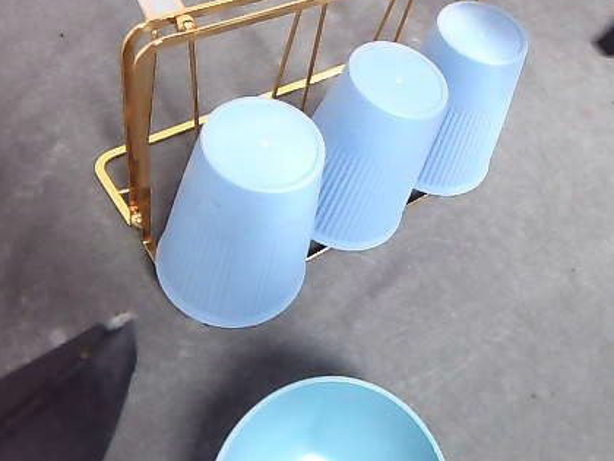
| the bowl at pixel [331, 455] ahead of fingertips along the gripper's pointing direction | 18.4 cm |
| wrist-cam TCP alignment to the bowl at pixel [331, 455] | left 3.0 cm; down 20.5 cm |
